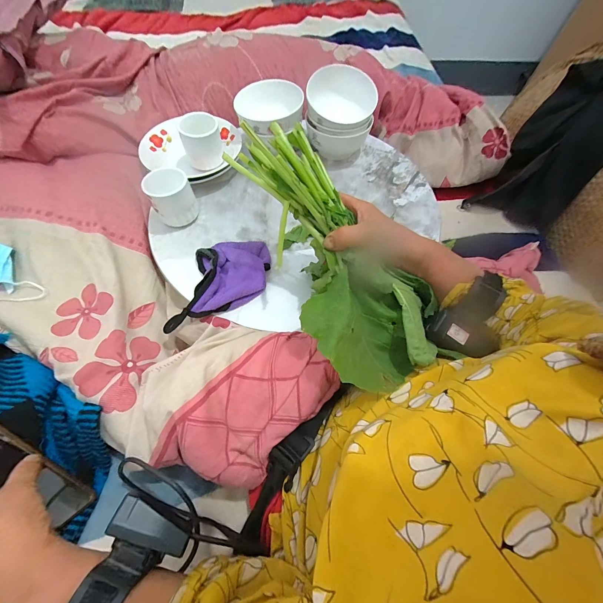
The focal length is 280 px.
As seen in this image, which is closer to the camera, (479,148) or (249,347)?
(249,347)

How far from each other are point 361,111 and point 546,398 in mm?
589

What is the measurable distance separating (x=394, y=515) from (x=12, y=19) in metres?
0.962

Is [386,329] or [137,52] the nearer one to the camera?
[386,329]

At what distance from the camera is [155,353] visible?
395 millimetres

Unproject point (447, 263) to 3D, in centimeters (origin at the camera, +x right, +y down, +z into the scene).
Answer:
(16.5, -4.2, 32.0)

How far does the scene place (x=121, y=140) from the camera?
1.641 ft

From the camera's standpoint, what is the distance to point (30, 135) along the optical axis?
0.465 metres

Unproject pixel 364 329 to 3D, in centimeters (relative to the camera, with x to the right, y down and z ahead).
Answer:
(7.3, 3.3, 33.0)

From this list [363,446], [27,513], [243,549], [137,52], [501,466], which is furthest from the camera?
[137,52]

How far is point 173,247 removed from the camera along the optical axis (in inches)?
17.59

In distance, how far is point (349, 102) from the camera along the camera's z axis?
1.867 ft

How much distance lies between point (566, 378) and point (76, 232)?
1.930ft

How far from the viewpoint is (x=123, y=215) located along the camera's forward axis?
46.6 cm

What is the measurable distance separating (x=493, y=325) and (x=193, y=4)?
1928mm

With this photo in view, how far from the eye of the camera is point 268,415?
313mm

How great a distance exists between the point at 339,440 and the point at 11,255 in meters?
0.525

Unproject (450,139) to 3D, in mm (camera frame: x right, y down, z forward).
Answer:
(338, -368, 641)

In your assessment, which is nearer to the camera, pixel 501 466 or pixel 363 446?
pixel 501 466

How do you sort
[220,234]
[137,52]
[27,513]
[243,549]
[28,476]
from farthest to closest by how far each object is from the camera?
[137,52] → [220,234] → [243,549] → [28,476] → [27,513]

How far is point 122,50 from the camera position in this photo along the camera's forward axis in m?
0.594

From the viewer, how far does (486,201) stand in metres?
0.632

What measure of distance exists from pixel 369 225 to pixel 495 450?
22.5 centimetres
